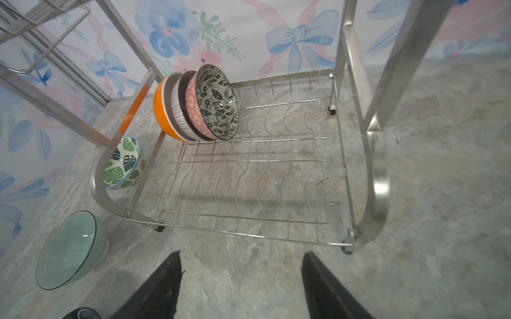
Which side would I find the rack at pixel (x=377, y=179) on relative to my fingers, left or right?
right

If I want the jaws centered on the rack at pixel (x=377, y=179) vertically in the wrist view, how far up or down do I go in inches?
up 0.5 in

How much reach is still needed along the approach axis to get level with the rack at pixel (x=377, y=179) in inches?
2.1 in

